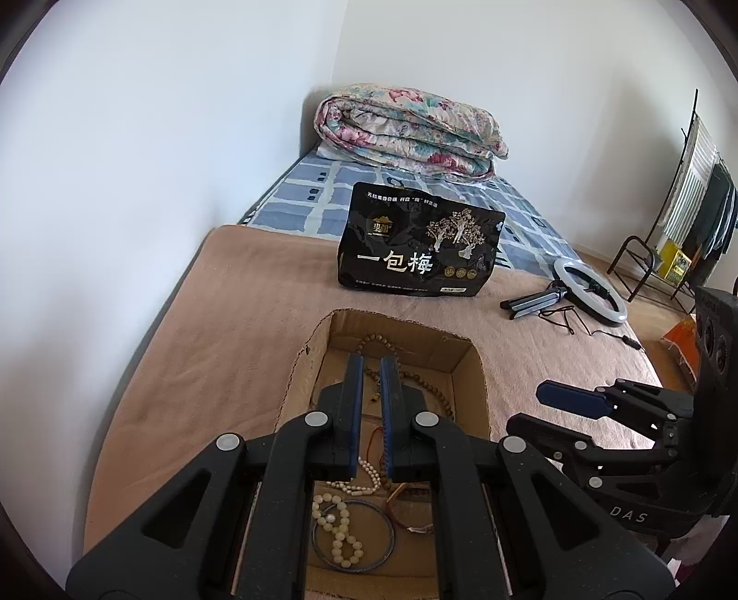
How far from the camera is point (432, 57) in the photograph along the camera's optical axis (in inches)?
40.62

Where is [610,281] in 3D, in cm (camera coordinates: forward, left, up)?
(145.1, -166.3, 7.0)

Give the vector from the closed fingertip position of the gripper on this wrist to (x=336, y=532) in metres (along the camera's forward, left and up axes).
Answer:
(0.035, 0.027, -0.158)

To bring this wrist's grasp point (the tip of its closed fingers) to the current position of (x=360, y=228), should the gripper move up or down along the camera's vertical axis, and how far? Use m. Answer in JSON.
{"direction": "up", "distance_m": 0.116}

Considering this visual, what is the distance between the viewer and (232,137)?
42.1cm

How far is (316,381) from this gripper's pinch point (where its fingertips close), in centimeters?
17.4

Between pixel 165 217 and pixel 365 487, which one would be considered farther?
pixel 165 217

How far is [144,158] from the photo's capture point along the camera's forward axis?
0.713 feet

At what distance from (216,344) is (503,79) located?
5.425 ft

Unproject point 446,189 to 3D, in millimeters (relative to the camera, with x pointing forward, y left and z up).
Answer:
(932, -268, 360)

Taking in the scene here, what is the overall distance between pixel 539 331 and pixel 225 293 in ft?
1.635

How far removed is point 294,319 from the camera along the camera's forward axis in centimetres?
35.0

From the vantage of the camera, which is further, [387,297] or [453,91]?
[453,91]

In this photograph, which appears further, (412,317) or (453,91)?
(453,91)

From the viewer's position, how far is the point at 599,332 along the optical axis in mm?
456

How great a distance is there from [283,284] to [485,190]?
3.277 ft

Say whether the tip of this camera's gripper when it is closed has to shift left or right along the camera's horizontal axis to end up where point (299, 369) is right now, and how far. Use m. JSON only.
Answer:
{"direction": "left", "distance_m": 0.061}

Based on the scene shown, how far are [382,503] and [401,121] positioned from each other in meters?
1.044

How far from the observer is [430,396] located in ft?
0.965

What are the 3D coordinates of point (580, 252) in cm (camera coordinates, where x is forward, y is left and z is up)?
(167.6, -155.0, 29.0)

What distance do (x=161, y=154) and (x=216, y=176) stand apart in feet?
0.537

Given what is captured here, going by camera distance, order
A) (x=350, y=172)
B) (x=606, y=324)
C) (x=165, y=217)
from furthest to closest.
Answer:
(x=350, y=172)
(x=606, y=324)
(x=165, y=217)

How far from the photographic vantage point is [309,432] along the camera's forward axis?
70mm

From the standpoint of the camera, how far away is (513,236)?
2.469 feet

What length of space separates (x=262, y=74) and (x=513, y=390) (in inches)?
28.42

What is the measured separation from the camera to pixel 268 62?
1.430ft

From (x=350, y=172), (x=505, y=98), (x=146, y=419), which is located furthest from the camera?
(x=505, y=98)
